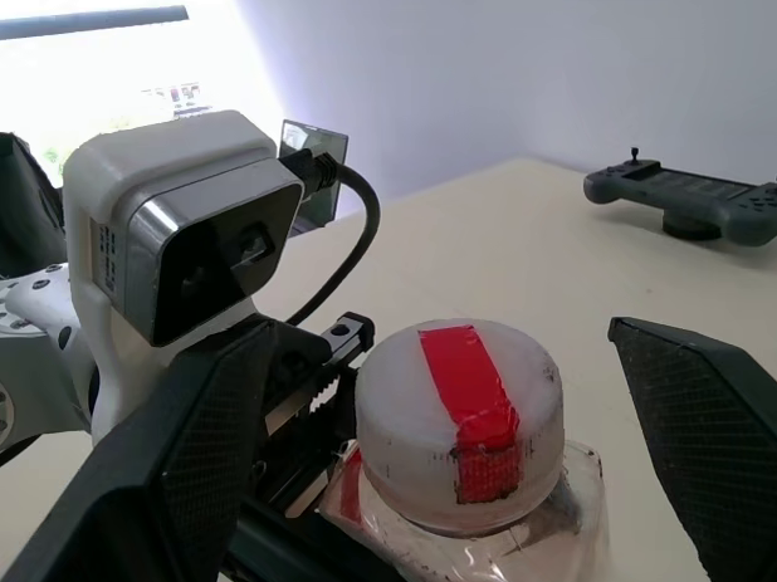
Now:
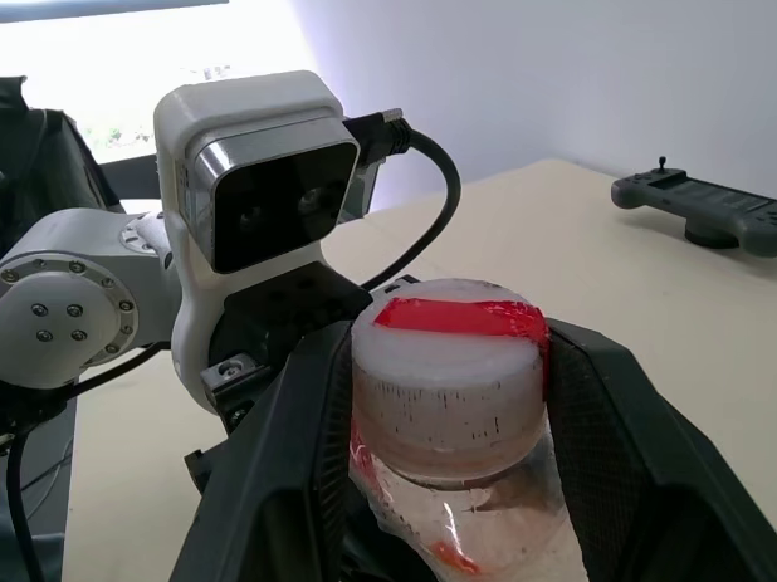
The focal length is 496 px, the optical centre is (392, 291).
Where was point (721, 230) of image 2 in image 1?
[702, 220]
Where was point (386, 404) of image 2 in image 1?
on the gripper
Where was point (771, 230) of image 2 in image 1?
[755, 217]
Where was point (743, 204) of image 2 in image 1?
[723, 192]
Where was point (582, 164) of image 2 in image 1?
[553, 161]
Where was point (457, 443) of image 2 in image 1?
moved
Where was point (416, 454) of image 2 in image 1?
on the gripper
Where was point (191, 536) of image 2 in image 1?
on the gripper
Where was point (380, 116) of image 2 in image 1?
moved
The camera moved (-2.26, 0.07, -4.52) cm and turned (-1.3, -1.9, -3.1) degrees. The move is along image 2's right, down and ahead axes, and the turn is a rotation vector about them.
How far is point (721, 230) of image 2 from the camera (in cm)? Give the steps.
Match in image 1: (702, 220)
Lens distortion: small
Corrected for the turn = (702, 220) rotated by (1.3, 1.9, 3.1) degrees = (730, 225)
Parallax in x = 730 − 721 = 9 px, too small to triangulate
Depth ≈ 53.7 cm
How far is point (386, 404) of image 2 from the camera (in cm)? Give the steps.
Match in image 1: it moves with the camera, so can't triangulate
Depth ≈ 8.6 cm
